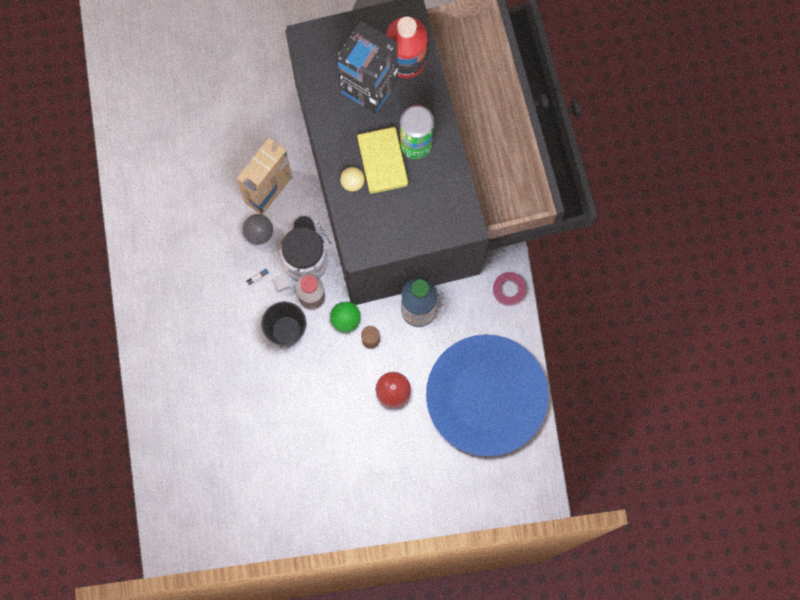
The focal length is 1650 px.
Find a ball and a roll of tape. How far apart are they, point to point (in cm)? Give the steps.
Ball: pixel (345, 316), depth ~ 294.1 cm
Roll of tape: pixel (513, 279), depth ~ 299.3 cm
Difference in the image plane ~ 31.0 cm
Depth difference = 299.3 - 294.1 = 5.2 cm
Distance = sqrt(difference in the image plane**2 + depth difference**2) = sqrt(31.0**2 + 5.2**2) = 31.4 cm
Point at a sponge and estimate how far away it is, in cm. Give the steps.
Position in the image: (382, 160)
Opposite edges: (376, 131), (389, 190)
Span in pixels = sqrt((389 - 376)**2 + (190 - 131)**2) = 60 px
Physical span ~ 10.2 cm
Depth = focal length * physical span / span in pixels = 1650 * 10.2 / 60 = 280.5 cm
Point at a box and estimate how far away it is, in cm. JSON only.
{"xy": [265, 176], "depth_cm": 286.6}
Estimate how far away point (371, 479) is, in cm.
294.1
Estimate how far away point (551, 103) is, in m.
2.913
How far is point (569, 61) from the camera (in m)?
3.965
